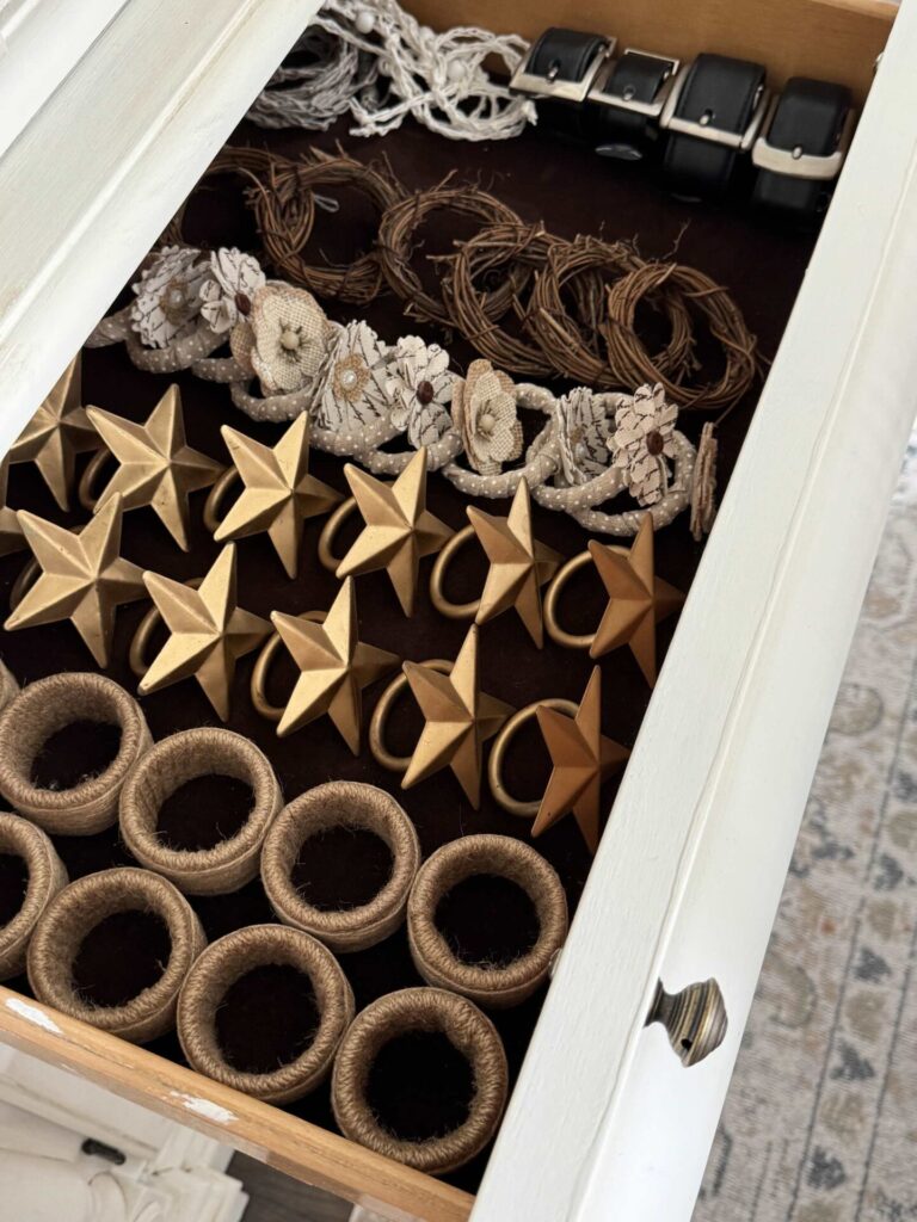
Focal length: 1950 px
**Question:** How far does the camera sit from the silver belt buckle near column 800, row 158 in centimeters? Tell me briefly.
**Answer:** It's roughly 73.8 centimetres from the lens.

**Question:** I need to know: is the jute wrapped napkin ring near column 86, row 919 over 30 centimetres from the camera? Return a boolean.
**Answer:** True

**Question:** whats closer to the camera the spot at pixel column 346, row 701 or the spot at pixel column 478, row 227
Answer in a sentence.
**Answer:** The spot at pixel column 346, row 701 is the nearer one.

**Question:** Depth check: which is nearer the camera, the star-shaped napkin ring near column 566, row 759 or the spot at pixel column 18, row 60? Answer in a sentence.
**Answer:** The nearer one is the spot at pixel column 18, row 60.

